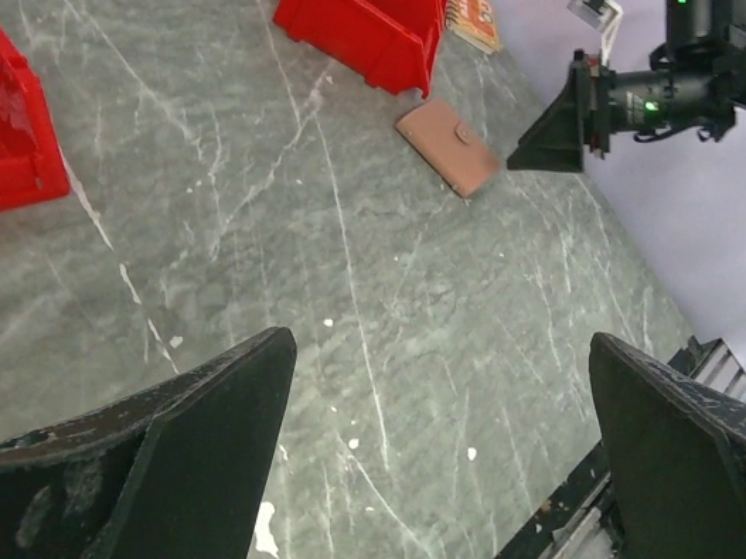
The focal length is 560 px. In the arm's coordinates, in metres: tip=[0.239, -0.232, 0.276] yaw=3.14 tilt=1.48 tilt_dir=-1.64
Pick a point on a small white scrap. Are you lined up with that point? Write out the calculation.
Small white scrap: at (265, 544)
Spot straight below the gripper: (206, 506)
Error right in the picture ≈ 0.040 m
Error up in the picture ≈ -0.018 m
Picture right, in the arm's axes = (cos(yaw), sin(yaw)) = (cos(3.14), sin(3.14)) = (-1.000, 0.002)
Picture up, in the arm's axes = (-sin(yaw), cos(yaw)) = (-0.002, -1.000)
Move = error right × picture right + error up × picture up = 0.040 × (-1.000, 0.002) + (-0.018) × (-0.002, -1.000) = (-0.040, 0.018) m
Goal = tip + move = (0.239, -0.232) + (-0.040, 0.018) = (0.199, -0.214) m
Length of the move = √((-0.040)² + 0.018²) = 0.044 m
Lined up (within 0.02 m)? 0.044 ≥ 0.02, so no
